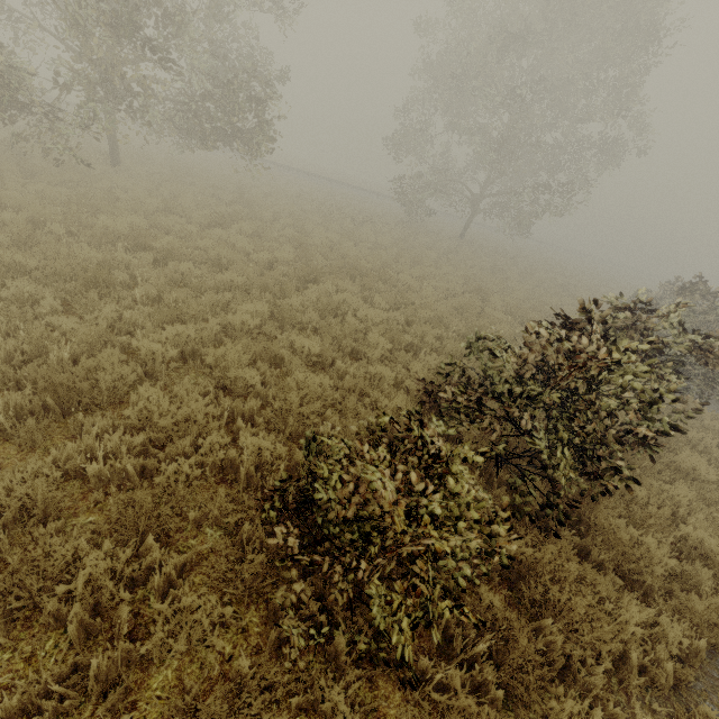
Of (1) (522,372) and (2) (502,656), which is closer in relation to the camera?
(2) (502,656)

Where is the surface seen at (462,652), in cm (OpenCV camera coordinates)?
(102, 290, 356)

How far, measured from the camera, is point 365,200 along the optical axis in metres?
32.2

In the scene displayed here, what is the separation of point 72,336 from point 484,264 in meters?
20.5

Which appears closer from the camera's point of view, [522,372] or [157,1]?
[522,372]

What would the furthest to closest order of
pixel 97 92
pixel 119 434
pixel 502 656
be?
pixel 97 92
pixel 119 434
pixel 502 656

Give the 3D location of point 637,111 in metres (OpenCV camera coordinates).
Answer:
(15.80, -14.07, 20.42)

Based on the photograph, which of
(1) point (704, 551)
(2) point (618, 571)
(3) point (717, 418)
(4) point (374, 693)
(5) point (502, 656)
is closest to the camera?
(4) point (374, 693)

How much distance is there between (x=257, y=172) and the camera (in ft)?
54.4

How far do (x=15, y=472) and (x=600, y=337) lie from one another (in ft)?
22.1

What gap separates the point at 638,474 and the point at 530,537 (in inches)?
153

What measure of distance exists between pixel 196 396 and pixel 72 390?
4.67ft

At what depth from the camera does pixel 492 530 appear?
2514 millimetres

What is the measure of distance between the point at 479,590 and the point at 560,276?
1051 inches

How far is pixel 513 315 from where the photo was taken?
13930 millimetres

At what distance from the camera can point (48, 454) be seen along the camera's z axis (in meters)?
4.06

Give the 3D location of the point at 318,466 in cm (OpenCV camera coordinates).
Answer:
(-38, 100, 334)

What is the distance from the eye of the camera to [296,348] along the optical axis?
7.44 meters

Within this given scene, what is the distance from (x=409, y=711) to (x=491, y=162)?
27.2 m

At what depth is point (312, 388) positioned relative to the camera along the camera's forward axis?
5531mm

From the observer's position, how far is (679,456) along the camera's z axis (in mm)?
7121

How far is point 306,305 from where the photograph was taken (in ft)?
29.4

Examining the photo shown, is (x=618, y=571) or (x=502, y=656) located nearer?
(x=502, y=656)
